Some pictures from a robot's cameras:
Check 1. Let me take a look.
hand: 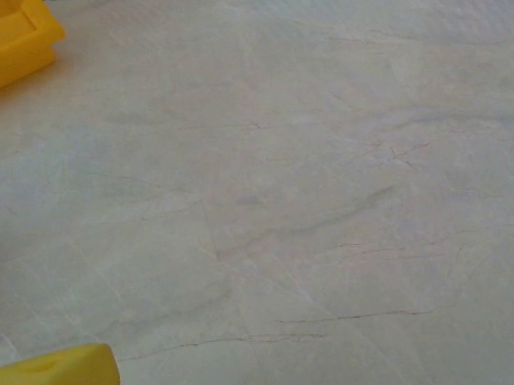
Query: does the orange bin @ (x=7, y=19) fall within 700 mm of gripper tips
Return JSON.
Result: {"answer": true}
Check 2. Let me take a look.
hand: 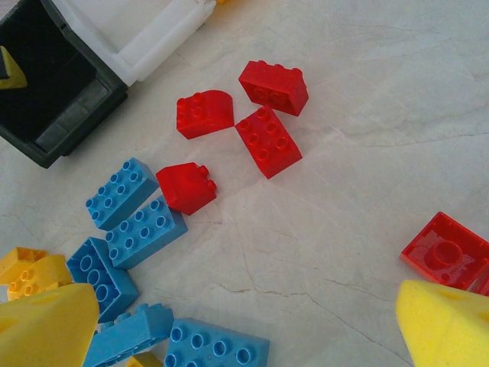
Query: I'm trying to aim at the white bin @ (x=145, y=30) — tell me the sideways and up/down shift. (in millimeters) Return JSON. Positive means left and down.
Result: {"left_mm": 94, "down_mm": -78}
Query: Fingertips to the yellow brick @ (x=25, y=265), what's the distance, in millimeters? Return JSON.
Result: {"answer_mm": 270}
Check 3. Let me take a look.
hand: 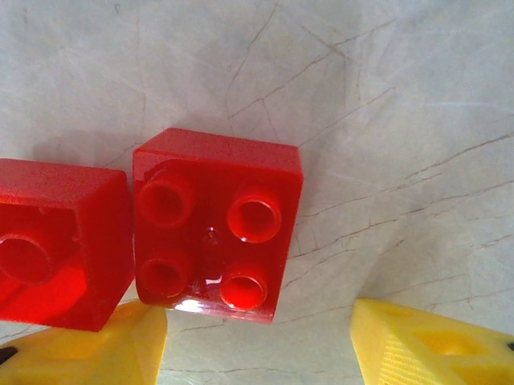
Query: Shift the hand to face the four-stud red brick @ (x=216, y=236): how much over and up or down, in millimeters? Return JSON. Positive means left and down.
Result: {"left_mm": 9, "down_mm": -36}
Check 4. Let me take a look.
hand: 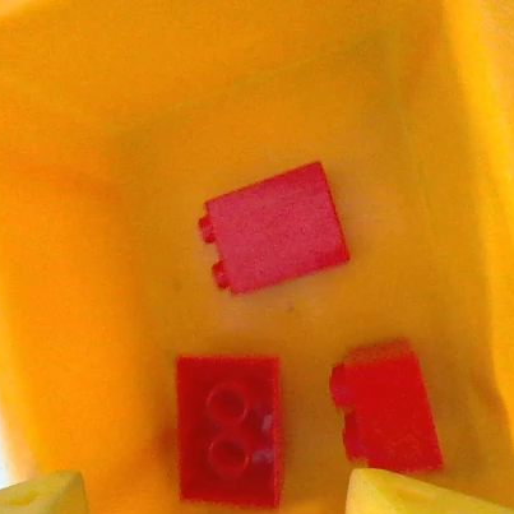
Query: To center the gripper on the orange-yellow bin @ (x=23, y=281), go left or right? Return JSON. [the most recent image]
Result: {"answer": "left"}
